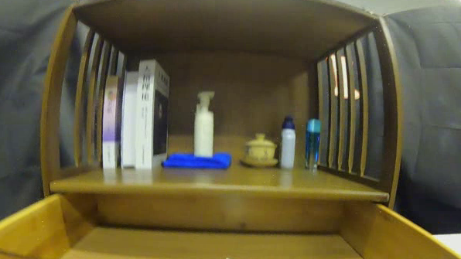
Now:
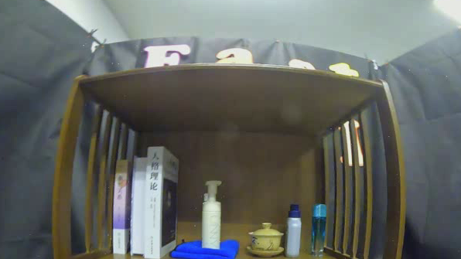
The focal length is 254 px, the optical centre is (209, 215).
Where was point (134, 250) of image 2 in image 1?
[125, 161]
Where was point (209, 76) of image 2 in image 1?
out of view
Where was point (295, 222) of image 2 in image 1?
[290, 134]
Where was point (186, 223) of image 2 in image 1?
[177, 138]
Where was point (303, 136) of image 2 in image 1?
[297, 59]
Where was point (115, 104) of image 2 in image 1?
[106, 27]
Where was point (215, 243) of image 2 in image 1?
[208, 152]
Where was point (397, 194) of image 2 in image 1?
[392, 109]
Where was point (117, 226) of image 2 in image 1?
[107, 140]
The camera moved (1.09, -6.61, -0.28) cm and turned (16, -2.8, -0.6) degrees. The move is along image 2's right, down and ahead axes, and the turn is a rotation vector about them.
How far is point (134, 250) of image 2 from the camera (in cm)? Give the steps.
Same point in image 1: (125, 161)
Lens distortion: too large to triangulate
Depth by eye ≈ 53.4 cm
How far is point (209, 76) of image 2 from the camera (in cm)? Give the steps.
Same point in image 1: out of view, so can't triangulate
Depth by eye ≈ 35.6 cm
